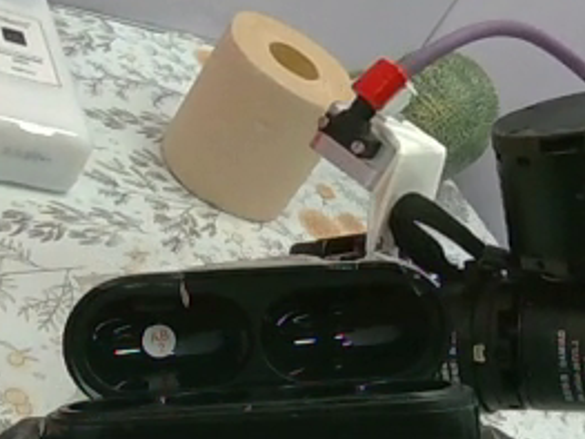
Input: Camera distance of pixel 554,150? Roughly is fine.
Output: 31 centimetres.
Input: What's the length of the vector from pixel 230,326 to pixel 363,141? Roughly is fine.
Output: 23 centimetres.
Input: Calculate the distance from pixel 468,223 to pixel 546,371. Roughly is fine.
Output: 55 centimetres.
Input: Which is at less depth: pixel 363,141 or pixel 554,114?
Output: Pixel 554,114.
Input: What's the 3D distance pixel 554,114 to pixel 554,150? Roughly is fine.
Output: 2 centimetres.
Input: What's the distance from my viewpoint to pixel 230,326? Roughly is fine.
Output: 15 centimetres.
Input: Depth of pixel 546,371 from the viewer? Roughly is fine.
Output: 33 centimetres.
